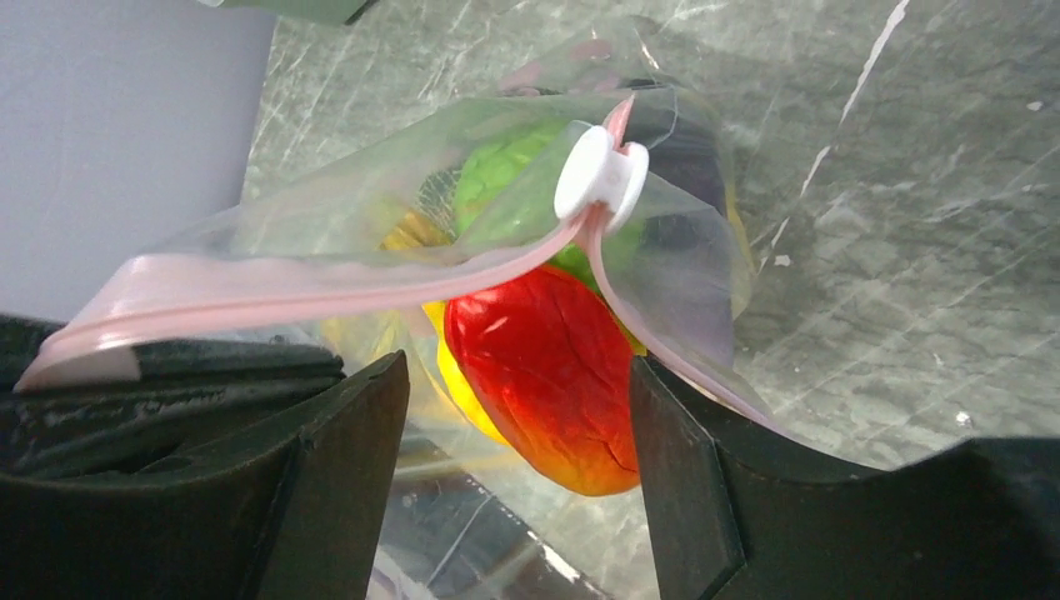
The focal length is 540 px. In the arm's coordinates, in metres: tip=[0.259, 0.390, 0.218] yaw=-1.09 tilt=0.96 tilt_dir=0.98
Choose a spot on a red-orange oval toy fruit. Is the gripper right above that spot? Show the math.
Red-orange oval toy fruit: at (539, 344)
Spot straight below the gripper: (551, 356)
Offset right in the image ≈ -0.004 m
Offset up in the image ≈ 0.004 m
Image right, in the arm's axes = (cos(yaw), sin(yaw)) = (cos(-1.09), sin(-1.09)) = (0.462, -0.887)
Image up, in the arm's axes = (-sin(yaw), cos(yaw)) = (0.887, 0.462)
Move = offset right × image right + offset up × image up = -0.004 × (0.462, -0.887) + 0.004 × (0.887, 0.462) = (0.002, 0.005) m
Target = tip + move = (0.259, 0.390) + (0.002, 0.005) = (0.261, 0.395) m
Distance to move = √(0.002² + 0.005²) = 0.005 m
Lined up (within 0.02 m)? 0.005 < 0.02, so yes
